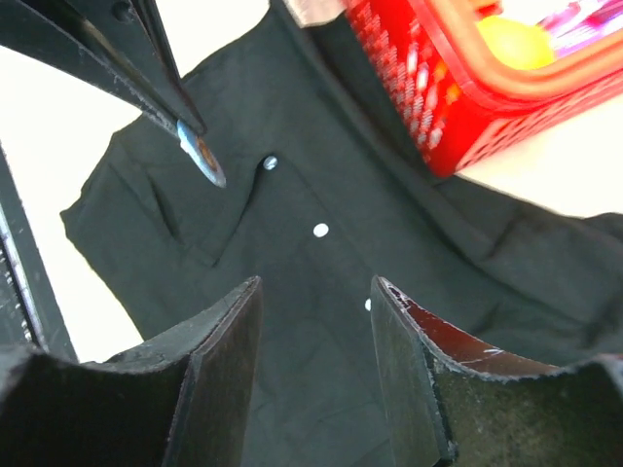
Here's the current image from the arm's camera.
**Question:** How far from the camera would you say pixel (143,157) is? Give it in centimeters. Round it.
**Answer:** About 42 cm

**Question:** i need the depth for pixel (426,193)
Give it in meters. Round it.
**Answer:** About 0.34 m

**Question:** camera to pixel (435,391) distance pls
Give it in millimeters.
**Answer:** About 71 mm

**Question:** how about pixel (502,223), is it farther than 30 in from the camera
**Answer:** No

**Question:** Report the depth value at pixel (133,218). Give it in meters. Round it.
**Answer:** About 0.40 m

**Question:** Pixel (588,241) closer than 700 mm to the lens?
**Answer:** Yes

